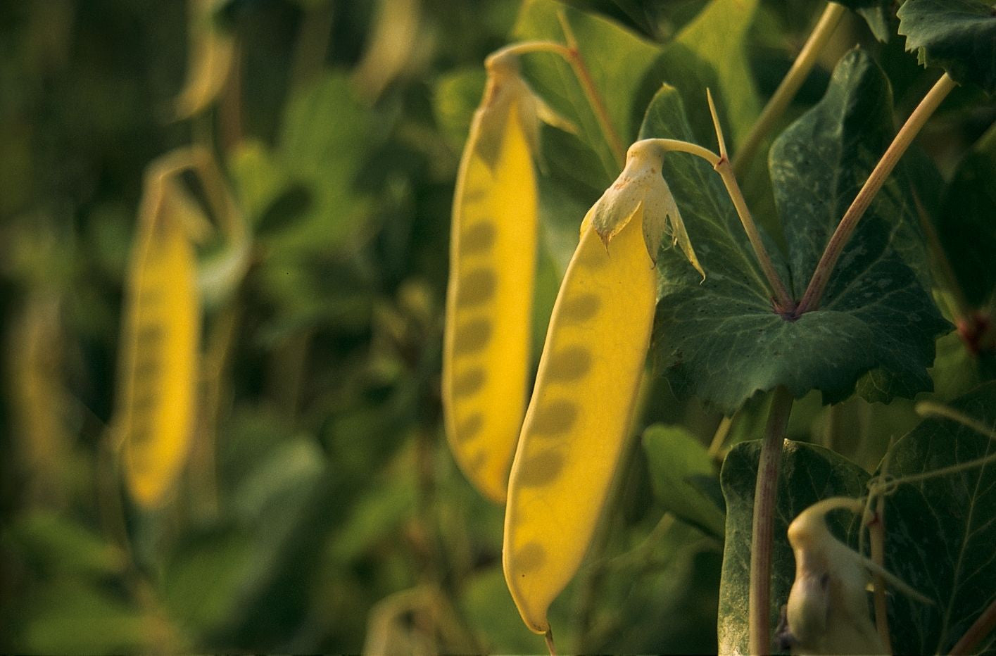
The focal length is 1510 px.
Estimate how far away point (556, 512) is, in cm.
25.6
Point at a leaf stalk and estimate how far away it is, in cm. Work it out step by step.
Pixel: (871, 192)
Endpoints: (795, 316), (946, 74)
Span in the image = sqrt((946 - 795)**2 + (316 - 74)**2) = 285 px
Actual span ~ 4.6 cm
Depth = focal length * actual span / span in the image = 1510 * 4.6 / 285 = 24.4 cm
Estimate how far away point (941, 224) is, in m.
0.297
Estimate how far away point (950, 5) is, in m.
0.249
